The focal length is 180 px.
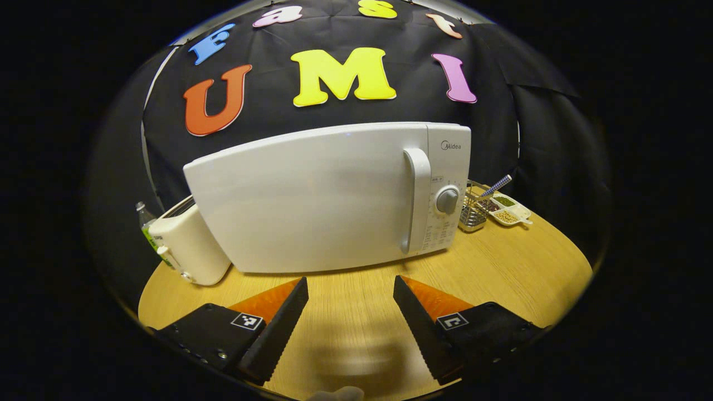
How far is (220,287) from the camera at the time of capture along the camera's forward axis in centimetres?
23.2

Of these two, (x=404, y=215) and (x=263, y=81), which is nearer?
(x=404, y=215)

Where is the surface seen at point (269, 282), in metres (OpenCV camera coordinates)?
(-0.150, 0.157, 0.259)

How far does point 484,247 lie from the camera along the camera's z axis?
0.281 meters

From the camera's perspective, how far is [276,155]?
0.171 m

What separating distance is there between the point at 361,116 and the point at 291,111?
231 millimetres

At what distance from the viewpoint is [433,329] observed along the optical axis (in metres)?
0.063

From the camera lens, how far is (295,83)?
0.434m

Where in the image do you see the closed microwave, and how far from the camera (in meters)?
(328, 195), 0.203 meters

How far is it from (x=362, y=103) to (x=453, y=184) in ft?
1.528

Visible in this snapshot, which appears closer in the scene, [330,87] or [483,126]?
[330,87]

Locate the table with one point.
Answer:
[518, 262]

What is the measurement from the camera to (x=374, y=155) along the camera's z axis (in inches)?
7.35

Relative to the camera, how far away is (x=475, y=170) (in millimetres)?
614

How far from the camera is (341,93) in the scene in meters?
0.482

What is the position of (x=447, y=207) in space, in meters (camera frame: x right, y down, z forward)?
(0.132, 0.007, 0.230)

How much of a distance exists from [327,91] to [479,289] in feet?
2.274

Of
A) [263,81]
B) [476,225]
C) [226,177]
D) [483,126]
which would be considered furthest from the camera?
[483,126]

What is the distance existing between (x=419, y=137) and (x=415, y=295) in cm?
18.1
